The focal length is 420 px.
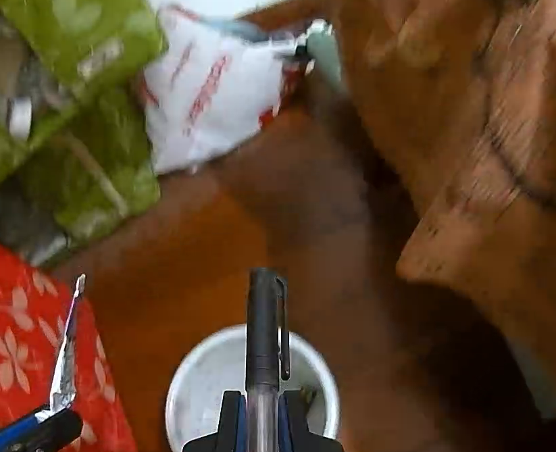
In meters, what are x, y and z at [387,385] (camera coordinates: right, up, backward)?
(0.156, -0.217, -0.537)

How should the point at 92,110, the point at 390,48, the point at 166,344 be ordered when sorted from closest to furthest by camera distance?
the point at 390,48 → the point at 92,110 → the point at 166,344

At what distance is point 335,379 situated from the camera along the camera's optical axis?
1.827 ft

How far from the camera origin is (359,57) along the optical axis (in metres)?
0.38

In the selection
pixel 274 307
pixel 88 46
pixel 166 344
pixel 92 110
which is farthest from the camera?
pixel 166 344

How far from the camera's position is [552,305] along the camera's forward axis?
8.59 inches

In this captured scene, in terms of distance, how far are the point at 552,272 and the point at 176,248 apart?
62.3 cm

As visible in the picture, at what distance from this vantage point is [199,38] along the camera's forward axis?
0.67 meters

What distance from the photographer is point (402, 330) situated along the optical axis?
57.2 cm

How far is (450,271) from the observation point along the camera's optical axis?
27.5cm

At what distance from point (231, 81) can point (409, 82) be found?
0.46 m

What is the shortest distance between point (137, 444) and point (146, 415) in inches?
1.94

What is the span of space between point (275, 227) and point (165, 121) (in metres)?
0.29

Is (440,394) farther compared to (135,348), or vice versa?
(135,348)

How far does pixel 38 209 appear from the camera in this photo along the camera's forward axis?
0.69m

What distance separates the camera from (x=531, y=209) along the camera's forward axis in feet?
0.70

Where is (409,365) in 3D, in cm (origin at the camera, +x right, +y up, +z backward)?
(18.8, -19.0, -54.5)

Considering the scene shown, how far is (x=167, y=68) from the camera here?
0.70m

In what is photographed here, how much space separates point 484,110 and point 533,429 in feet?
1.57

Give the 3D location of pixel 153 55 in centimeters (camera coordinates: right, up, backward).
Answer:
(-14.8, 21.8, -47.3)

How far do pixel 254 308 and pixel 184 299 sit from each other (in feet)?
1.84

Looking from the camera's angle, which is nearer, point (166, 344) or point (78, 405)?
point (78, 405)

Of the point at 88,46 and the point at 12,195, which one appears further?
the point at 12,195
